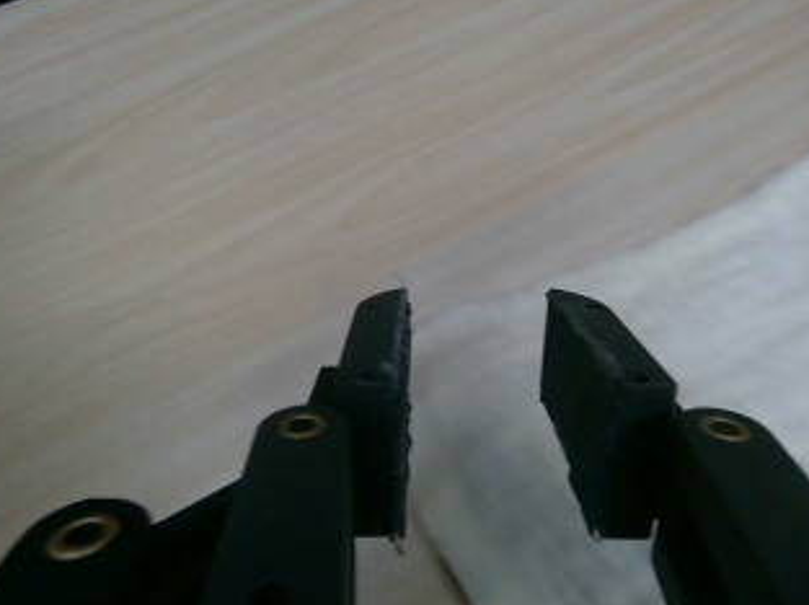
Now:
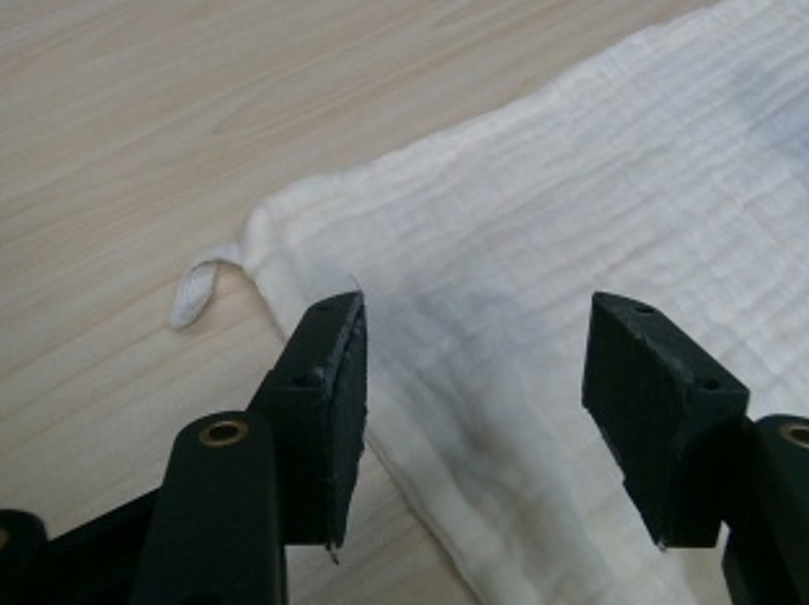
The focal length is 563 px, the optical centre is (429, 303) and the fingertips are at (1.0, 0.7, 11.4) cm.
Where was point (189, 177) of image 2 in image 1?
[312, 286]
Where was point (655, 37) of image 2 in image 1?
out of view
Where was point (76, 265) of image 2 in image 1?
[180, 398]
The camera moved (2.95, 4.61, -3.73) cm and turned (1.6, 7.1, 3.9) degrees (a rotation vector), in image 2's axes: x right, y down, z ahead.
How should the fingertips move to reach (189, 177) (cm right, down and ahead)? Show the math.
Same point in image 1: (312, 286)
Lens distortion: small
Corrected for the turn = (312, 286) rotated by (-1.6, -7.1, -3.9) degrees = (237, 312)
Parallax in y = 312 - 177 = 135 px
Pixels from centre = 312 - 303 = 9 px
Depth = (focal length × move down - pixels from centre × move ahead) / parallax = (563 × 4.61 - 9 × (-3.73)) / 135 = (2595.43 - (-33.57)) / 135 = 2629 / 135 = 19.5 cm
Right of the camera = (x - centre x) × depth / focal length = (189 - 429) × 19.5 / 563 = -8.3 cm
Down from the camera = (y - centre y) × depth / focal length = (177 - 303) × 19.5 / 563 = -4.4 cm
Offset = (right, down, depth) - fingertips = (-8.3, -4.4, 19.5) - (1.0, 0.7, 11.4) = (-9.3, -5.1, 8.1) cm
Between the fingers? no
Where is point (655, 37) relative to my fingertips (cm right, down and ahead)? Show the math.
Same point in image 1: out of view, so can't triangulate
Depth ≈ 22.4 cm
Right of the camera ≈ 9.1 cm
Down from the camera ≈ -10.7 cm
Offset = (right, down, depth) - fingertips = (9.1, -10.7, 22.4) - (1.0, 0.7, 11.4) = (8.1, -11.4, 11.0) cm
Between the fingers? no
